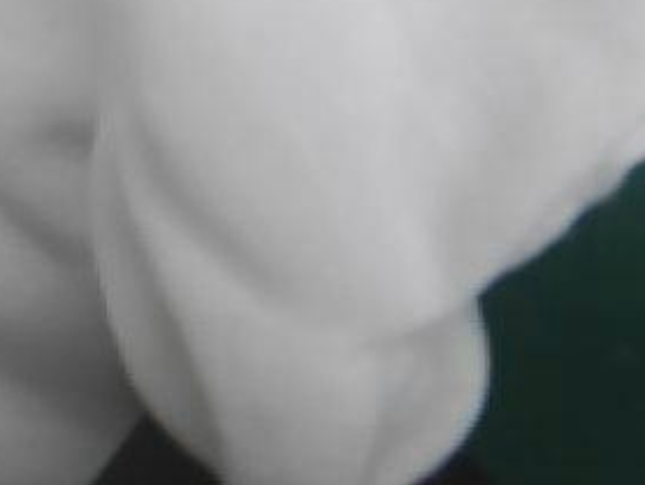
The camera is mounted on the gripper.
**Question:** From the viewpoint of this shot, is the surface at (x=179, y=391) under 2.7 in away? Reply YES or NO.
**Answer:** NO

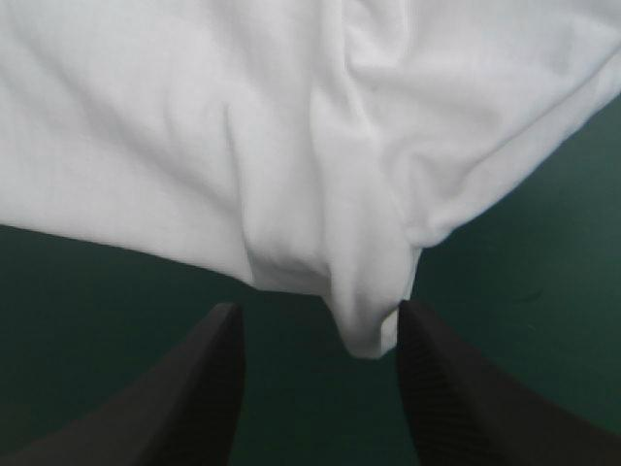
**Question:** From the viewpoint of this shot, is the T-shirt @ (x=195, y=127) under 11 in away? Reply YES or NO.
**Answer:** YES

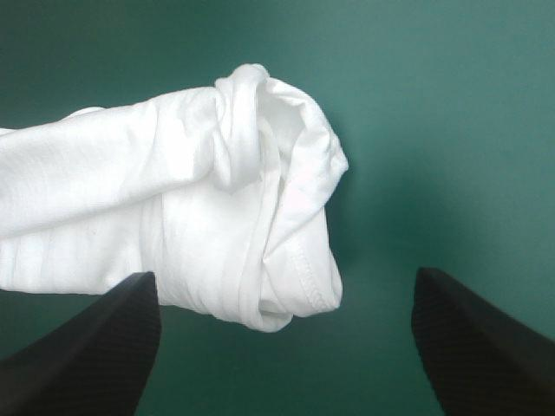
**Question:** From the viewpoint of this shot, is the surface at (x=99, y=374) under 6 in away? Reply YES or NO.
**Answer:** YES

